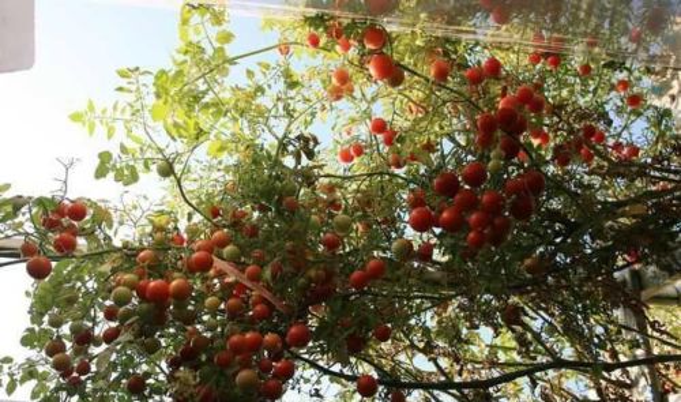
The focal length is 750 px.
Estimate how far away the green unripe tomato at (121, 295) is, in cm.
126.4
